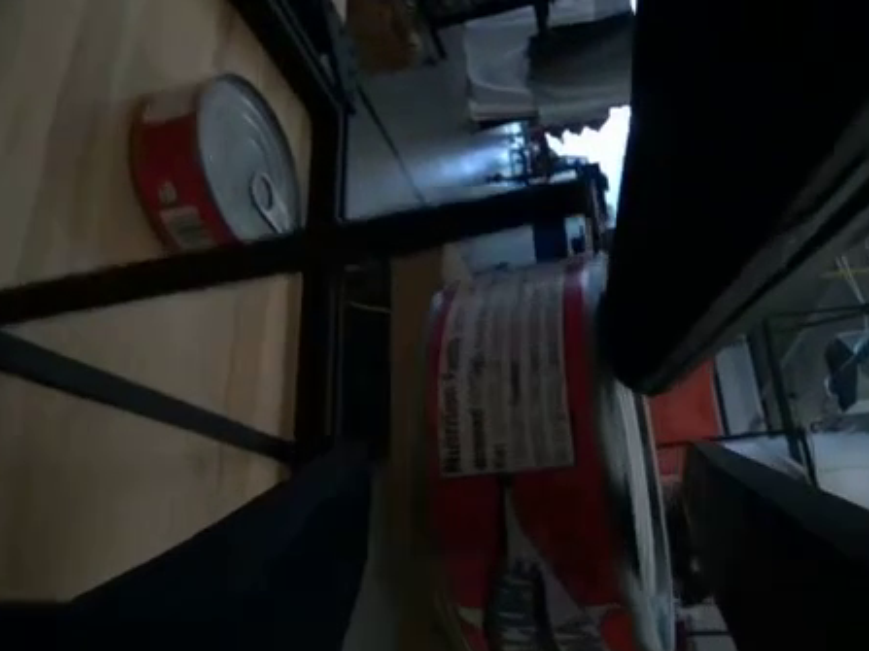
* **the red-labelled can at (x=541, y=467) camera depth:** 9 cm
